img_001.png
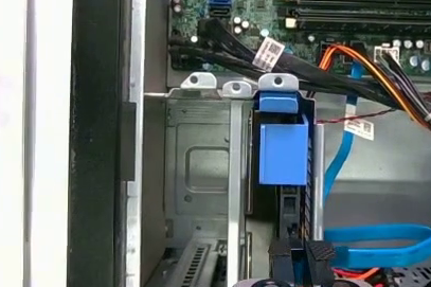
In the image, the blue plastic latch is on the right.
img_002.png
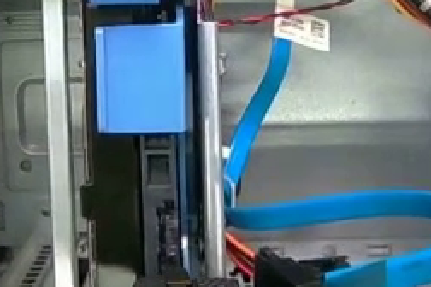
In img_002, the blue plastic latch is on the left.
